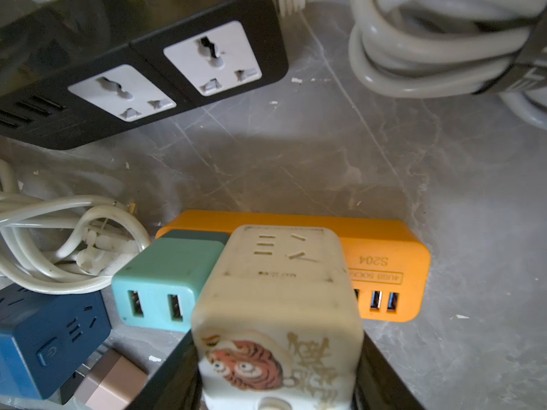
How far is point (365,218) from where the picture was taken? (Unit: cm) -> 15.6 centimeters
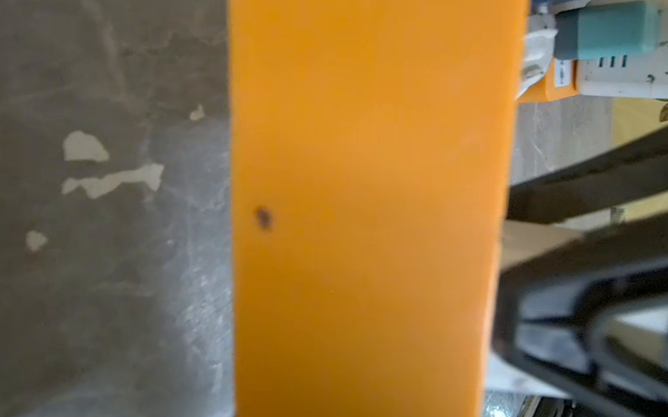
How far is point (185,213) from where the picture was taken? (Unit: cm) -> 12.3 centimeters
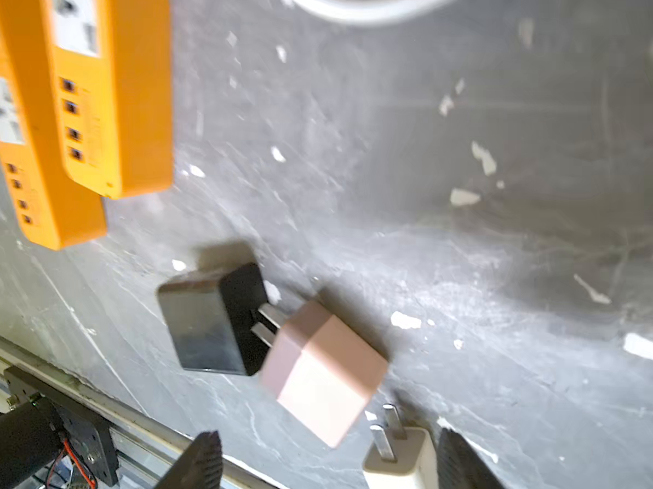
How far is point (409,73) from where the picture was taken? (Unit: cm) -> 12.4 centimeters
